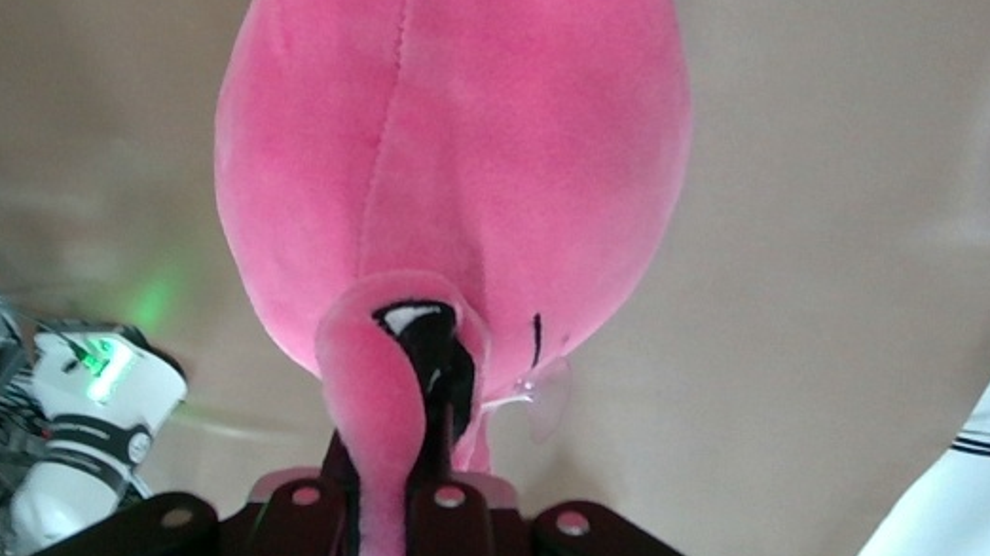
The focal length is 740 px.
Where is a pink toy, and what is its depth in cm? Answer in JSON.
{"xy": [456, 101], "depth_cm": 17.1}
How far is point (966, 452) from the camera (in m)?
0.815
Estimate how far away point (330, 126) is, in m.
0.171
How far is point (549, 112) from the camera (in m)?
0.176
